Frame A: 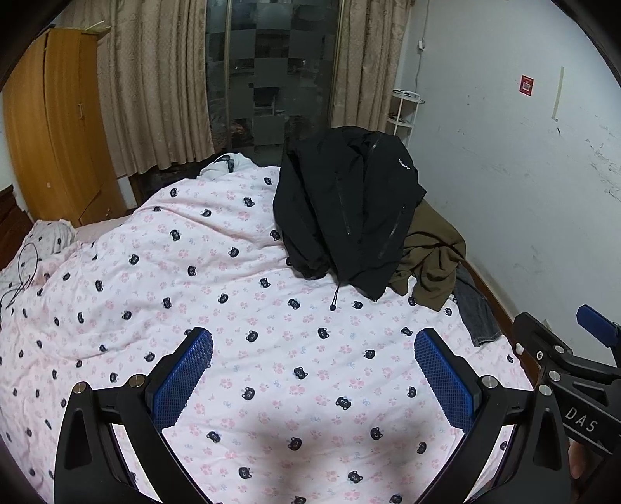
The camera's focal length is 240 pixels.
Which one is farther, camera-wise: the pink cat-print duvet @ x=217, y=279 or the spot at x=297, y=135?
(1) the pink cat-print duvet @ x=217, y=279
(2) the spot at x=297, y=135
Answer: 2
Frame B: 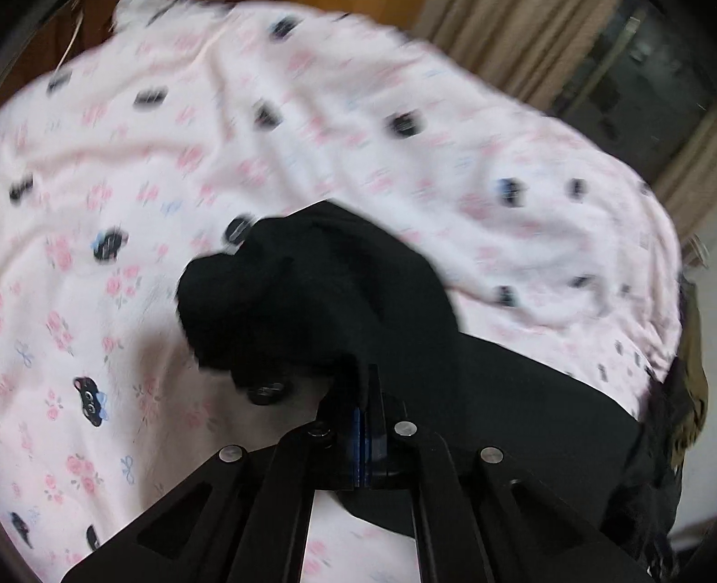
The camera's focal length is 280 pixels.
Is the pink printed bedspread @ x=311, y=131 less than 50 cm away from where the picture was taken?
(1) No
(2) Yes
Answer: 2
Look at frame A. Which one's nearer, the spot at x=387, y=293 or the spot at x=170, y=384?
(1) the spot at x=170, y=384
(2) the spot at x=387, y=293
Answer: 1
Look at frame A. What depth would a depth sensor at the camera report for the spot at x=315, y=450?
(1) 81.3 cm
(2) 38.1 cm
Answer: 2
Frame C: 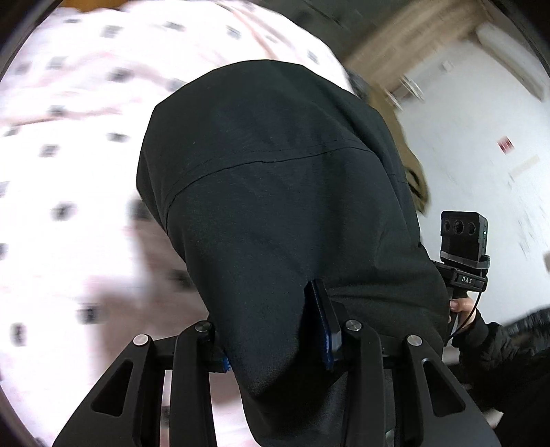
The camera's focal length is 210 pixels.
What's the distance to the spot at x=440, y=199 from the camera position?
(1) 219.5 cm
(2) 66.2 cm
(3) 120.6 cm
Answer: 3
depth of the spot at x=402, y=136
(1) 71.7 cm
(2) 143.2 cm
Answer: 1
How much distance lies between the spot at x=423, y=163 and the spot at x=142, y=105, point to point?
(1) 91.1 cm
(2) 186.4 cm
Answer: 2
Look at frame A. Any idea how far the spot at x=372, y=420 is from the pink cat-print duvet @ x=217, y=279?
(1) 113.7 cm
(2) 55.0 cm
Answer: 2
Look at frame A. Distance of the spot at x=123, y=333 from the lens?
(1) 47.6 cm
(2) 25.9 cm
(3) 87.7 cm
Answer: 1
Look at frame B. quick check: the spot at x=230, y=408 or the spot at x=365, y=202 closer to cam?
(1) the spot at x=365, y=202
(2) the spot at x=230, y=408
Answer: 2
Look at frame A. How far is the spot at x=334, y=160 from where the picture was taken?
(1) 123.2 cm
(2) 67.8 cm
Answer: 2
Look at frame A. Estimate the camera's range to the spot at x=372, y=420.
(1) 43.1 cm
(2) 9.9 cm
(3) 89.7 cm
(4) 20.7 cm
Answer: 1
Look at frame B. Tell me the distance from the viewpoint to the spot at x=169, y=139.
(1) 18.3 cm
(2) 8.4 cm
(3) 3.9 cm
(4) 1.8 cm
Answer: 1
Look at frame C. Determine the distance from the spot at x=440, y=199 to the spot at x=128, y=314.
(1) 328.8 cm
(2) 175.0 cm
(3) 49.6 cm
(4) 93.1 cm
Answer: 2
